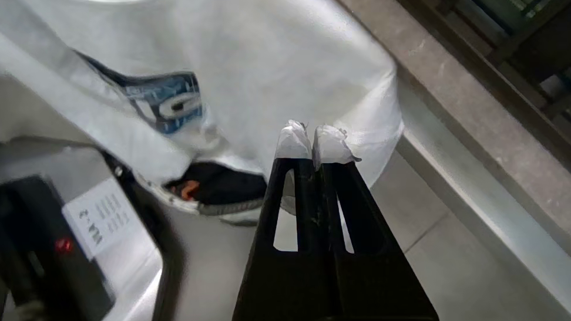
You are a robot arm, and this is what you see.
[request] How far back from the lens is the spot at pixel (26, 190), in m? Tell me briefly.
[reply] I'd estimate 0.630 meters.
[request] Which object lies further away from the lens, the spot at pixel (24, 293) or the spot at pixel (426, 109)? Tell me briefly.
[reply] The spot at pixel (426, 109) lies farther out.
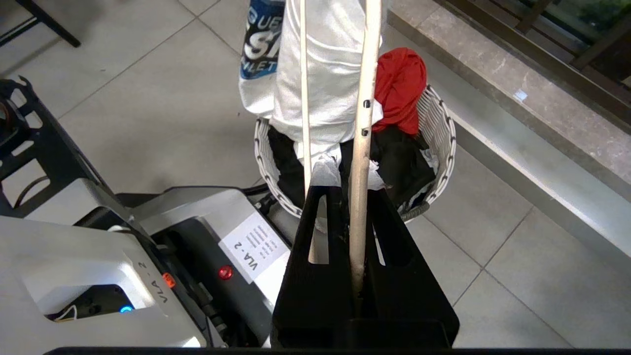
[request] How far back from the lens is the black garment at (394, 157), in m? Tell me briefly.
[reply] I'd estimate 0.573 meters.
[request] Which object lies further away from the lens, the spot at pixel (498, 79) or the red cloth at (402, 83)? Tell me briefly.
[reply] The spot at pixel (498, 79) lies farther out.
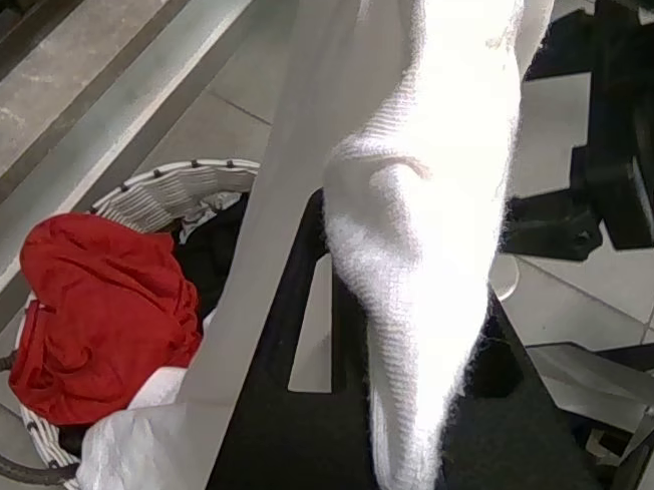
[request] How far back from the lens is the laundry basket at (174, 182), in m? Tell me briefly.
[reply] I'd estimate 0.717 meters.
[request] Which object lies further away from the lens, the red cloth at (102, 320) or the spot at pixel (134, 94)? Tell me briefly.
[reply] The spot at pixel (134, 94) lies farther out.
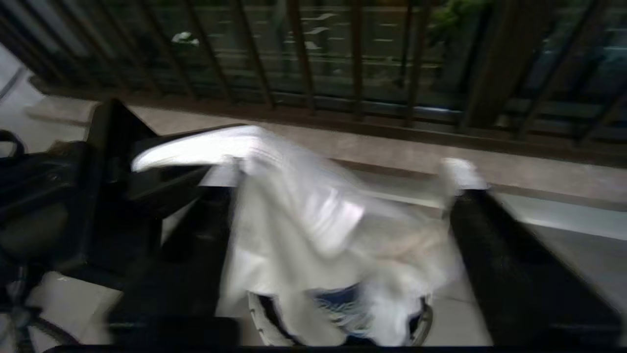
[request] How far back from the lens is the spot at pixel (503, 109), in m? Tell me briefly.
[reply] I'd estimate 0.750 meters.
[request] Which object lies further away from the lens, the spot at pixel (84, 49) or the spot at pixel (78, 157)? Tell me briefly.
[reply] The spot at pixel (84, 49) lies farther out.
